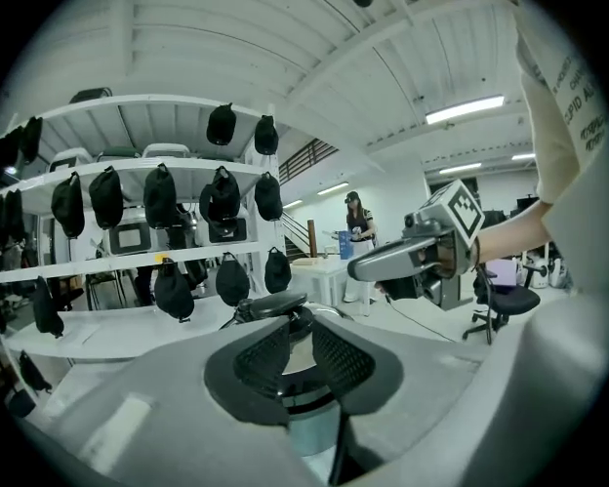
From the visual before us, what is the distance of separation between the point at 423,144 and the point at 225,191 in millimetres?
4148

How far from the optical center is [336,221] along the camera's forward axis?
4.746m

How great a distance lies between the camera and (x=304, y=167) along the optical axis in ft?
14.021

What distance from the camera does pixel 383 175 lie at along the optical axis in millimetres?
3756

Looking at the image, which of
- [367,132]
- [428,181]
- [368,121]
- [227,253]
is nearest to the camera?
[227,253]

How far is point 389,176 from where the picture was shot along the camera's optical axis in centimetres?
363.7

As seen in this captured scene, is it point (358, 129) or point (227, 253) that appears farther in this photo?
point (358, 129)

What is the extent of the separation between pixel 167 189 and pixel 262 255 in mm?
845

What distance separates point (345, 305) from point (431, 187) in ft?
16.252

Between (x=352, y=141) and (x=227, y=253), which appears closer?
(x=227, y=253)

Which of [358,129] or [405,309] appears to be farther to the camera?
[358,129]

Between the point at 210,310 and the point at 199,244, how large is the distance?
0.444 meters

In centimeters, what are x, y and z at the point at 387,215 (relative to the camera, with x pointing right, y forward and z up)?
(229.9, 373.8, 78.1)

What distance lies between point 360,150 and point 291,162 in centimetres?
275.6

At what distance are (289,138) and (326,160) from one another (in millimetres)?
1259

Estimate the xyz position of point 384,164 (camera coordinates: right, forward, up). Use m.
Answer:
(2.282, 3.657, 2.262)

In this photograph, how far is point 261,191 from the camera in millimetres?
697

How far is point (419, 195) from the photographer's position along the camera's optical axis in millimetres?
3209

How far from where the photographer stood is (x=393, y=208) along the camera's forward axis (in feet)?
11.931

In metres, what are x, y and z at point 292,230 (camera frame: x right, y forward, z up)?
(-0.427, 5.118, 0.445)

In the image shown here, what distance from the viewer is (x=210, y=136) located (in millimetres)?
593

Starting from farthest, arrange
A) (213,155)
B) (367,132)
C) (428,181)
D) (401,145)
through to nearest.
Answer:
(428,181) > (401,145) > (367,132) > (213,155)

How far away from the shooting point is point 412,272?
137mm
